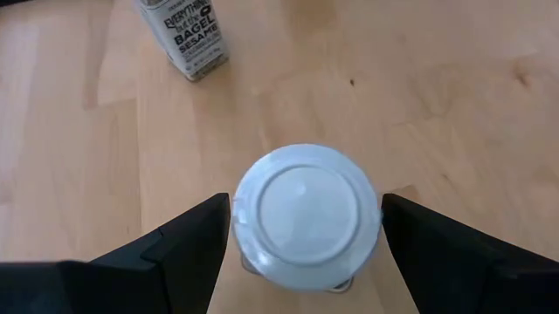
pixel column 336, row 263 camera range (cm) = 7.9
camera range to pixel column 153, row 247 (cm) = 6.6
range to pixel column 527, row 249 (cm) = 17.1
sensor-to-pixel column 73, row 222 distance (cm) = 19.7
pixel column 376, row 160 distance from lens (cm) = 19.9
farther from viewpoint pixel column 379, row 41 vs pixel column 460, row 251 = pixel column 379, row 41
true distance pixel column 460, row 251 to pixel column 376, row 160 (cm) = 13.6
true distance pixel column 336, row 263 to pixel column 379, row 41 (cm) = 21.9
